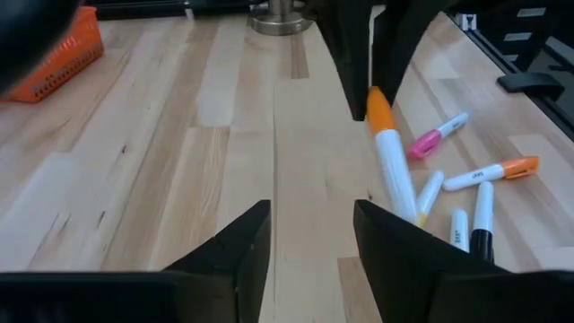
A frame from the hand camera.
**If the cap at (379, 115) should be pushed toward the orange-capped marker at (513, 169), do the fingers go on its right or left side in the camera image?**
Left.

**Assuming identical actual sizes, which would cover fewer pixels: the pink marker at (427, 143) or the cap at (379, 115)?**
The pink marker.

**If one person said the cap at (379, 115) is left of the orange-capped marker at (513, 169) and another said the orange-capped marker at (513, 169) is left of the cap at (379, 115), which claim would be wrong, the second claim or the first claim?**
The second claim.

